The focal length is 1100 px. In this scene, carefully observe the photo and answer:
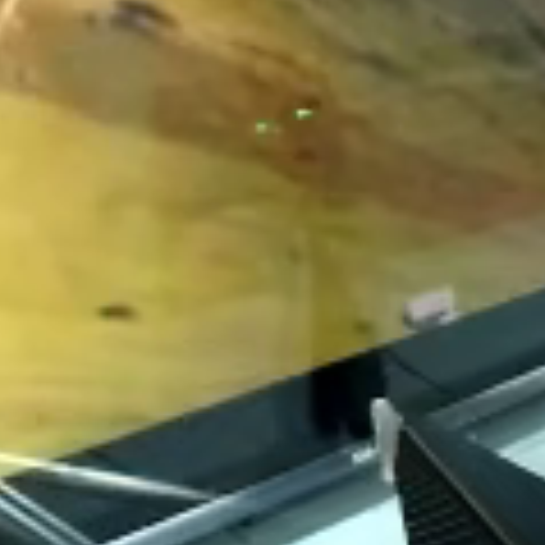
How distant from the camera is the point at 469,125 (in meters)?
0.54

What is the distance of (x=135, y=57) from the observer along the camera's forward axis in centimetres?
41.3

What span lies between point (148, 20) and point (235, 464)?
0.19 m

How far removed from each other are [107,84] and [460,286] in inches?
8.71

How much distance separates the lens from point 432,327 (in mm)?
540

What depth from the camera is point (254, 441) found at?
0.48m

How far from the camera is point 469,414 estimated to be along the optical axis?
22.22 inches

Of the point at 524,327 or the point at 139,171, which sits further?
the point at 524,327

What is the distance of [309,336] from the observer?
0.49 m

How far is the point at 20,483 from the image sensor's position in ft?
1.34

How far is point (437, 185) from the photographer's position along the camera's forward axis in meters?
0.53

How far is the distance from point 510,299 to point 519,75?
112mm

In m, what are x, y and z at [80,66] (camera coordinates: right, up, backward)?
(-0.070, 0.076, -0.399)

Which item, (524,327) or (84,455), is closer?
(84,455)

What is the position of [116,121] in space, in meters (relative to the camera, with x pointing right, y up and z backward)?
(-0.058, 0.057, -0.412)

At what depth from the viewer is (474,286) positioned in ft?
1.82

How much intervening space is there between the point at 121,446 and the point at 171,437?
0.02m

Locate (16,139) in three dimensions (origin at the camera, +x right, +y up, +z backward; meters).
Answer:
(-0.091, 0.048, -0.386)

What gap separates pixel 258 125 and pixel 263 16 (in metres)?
0.04

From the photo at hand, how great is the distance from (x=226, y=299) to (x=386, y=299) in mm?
93
